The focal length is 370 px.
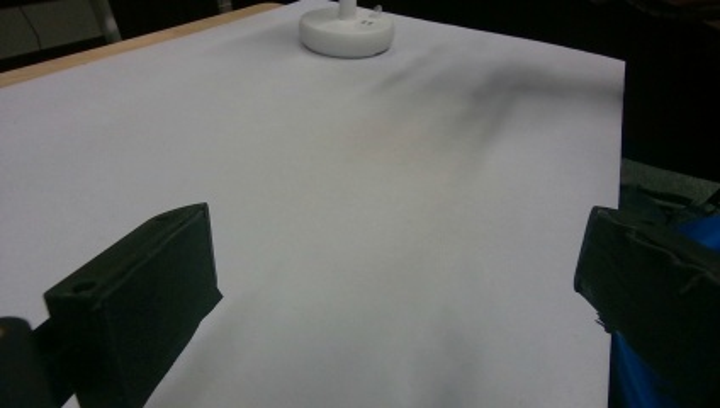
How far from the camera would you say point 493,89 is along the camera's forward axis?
0.386 metres

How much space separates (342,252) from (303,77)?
9.71 inches

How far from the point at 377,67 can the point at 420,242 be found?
27.1 centimetres

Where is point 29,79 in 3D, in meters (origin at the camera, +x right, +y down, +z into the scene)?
(-0.325, -0.123, 0.360)

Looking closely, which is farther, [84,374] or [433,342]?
[433,342]

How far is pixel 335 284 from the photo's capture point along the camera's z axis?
0.620 feet

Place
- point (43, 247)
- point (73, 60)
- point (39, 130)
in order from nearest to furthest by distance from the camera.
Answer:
point (43, 247) < point (39, 130) < point (73, 60)

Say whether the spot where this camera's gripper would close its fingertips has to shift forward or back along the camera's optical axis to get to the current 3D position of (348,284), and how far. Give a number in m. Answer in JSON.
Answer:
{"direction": "forward", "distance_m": 0.076}

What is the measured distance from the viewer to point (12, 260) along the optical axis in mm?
191

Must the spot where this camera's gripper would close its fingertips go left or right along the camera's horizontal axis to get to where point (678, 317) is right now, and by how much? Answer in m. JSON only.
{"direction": "right", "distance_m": 0.039}

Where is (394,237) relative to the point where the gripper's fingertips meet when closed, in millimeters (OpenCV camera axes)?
(11, 12, 103)

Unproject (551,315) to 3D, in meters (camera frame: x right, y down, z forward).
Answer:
(0.094, 0.055, 0.181)

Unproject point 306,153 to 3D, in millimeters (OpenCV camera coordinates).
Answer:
(-41, -38, 279)

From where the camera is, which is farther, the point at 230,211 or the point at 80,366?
the point at 230,211

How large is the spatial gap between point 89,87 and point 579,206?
0.432 meters

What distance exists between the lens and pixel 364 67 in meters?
0.416

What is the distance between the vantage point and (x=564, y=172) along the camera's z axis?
0.275 meters

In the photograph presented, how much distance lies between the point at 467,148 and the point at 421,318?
6.50 inches

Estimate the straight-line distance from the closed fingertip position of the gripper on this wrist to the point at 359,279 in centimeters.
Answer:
8.5

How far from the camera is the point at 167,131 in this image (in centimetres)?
29.3

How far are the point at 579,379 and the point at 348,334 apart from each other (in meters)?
0.101

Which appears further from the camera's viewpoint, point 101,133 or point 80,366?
point 101,133

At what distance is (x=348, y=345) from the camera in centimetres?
16.4

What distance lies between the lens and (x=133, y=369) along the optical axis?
65 millimetres

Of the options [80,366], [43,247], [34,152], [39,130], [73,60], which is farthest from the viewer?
[73,60]

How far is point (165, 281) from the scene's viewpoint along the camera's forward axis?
73 mm

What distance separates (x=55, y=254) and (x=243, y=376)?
13.1cm
